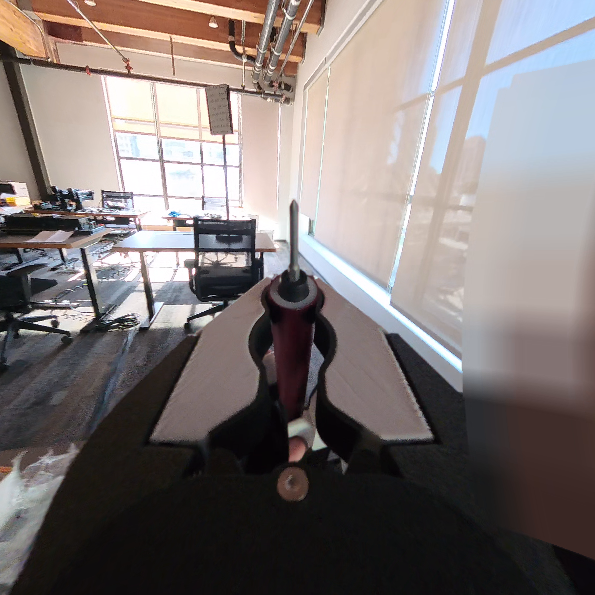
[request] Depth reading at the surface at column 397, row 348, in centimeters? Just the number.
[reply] 9
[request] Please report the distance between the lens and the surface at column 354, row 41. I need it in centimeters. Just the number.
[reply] 295
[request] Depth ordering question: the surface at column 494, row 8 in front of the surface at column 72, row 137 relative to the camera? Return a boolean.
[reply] true
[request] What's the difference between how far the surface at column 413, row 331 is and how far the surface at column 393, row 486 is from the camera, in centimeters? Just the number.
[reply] 192
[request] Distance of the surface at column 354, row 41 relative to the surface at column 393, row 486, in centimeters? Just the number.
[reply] 399
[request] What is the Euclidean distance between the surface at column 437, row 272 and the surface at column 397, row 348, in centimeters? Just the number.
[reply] 200
